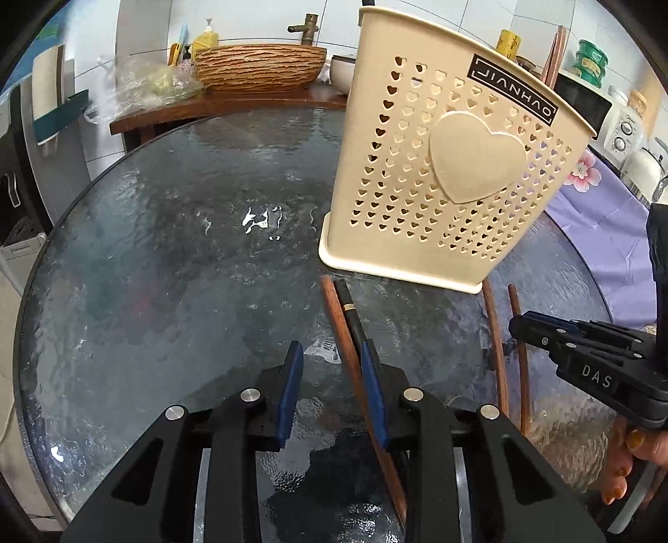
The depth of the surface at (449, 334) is 6.3 inches.
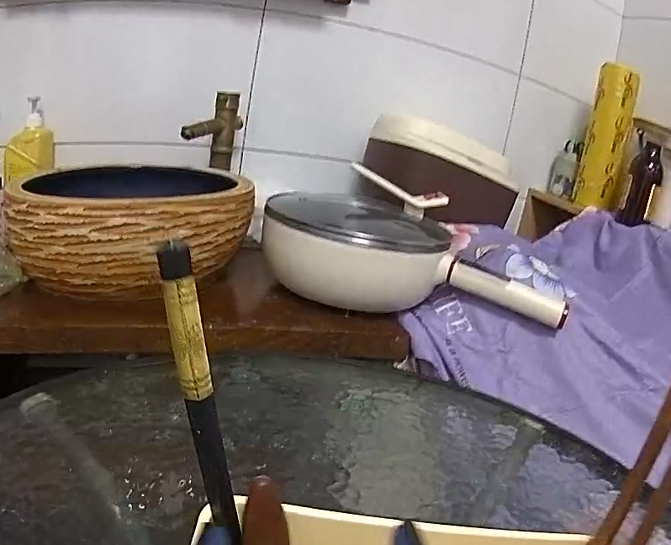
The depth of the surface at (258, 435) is 17.3 inches.
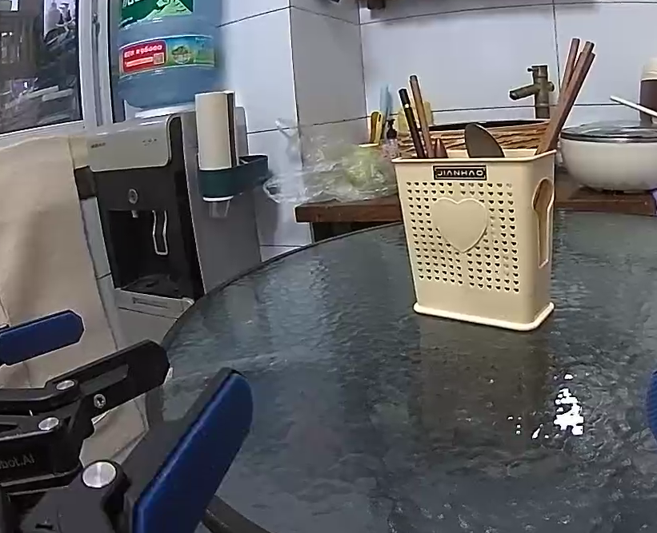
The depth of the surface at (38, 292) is 41.9 inches.
